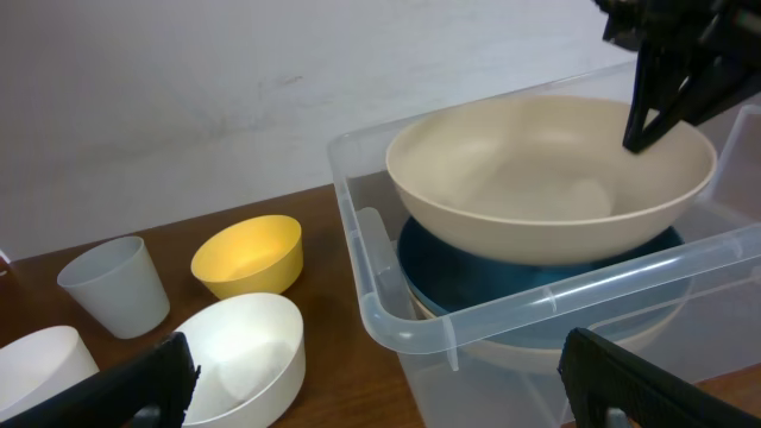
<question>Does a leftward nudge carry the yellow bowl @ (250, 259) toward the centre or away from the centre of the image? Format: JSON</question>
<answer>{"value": "away from the centre"}</answer>
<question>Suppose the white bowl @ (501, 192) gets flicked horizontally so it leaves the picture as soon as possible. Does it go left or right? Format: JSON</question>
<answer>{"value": "right"}</answer>
